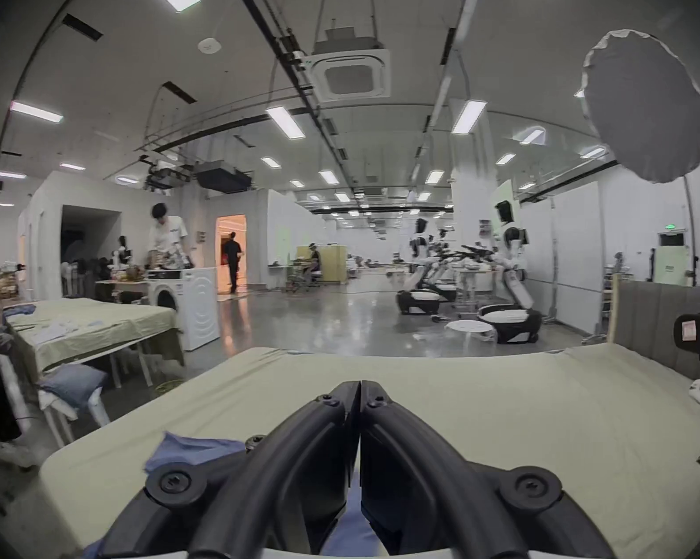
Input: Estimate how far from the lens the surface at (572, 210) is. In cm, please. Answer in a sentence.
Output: The surface at (572, 210) lies at roughly 224 cm from the camera.
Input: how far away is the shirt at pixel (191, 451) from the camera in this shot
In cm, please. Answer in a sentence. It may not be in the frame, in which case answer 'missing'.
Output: The camera sees the shirt at pixel (191, 451) at a depth of 41 cm.
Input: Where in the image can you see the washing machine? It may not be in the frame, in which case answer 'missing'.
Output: (191, 306)
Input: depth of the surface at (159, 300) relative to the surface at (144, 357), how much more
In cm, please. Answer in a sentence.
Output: From the camera, the surface at (159, 300) is more distant than the surface at (144, 357) by 55 cm.
